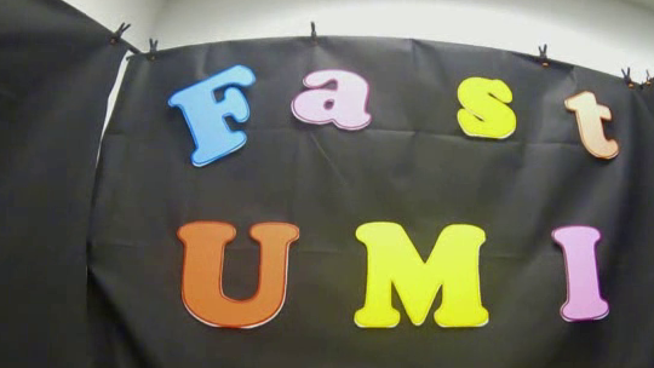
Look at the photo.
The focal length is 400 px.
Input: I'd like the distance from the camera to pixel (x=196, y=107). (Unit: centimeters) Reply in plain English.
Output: Maybe 108.3 centimeters.
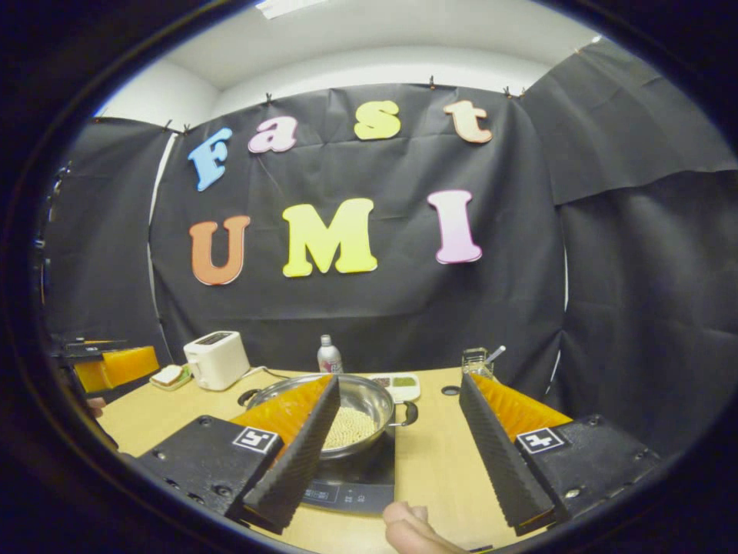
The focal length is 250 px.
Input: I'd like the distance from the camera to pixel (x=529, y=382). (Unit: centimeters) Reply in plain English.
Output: Maybe 78.7 centimeters.
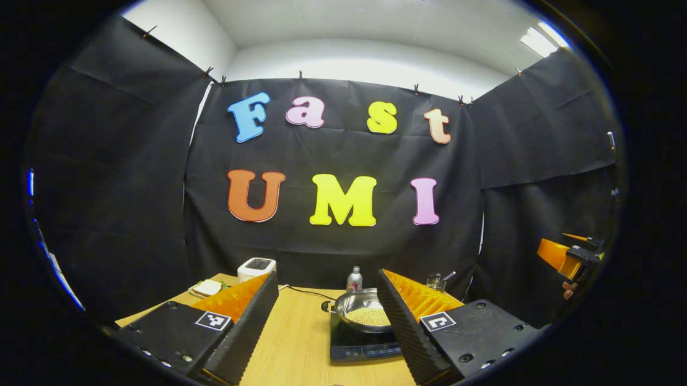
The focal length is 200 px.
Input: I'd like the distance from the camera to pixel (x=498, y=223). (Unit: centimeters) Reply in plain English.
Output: Maybe 88.0 centimeters.
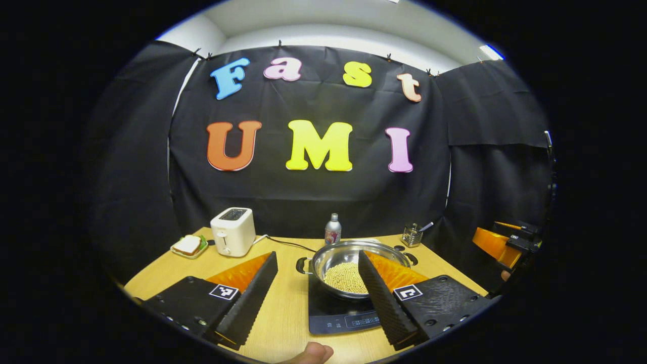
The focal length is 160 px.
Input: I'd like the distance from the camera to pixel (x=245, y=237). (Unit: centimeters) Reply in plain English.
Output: Maybe 47.4 centimeters.
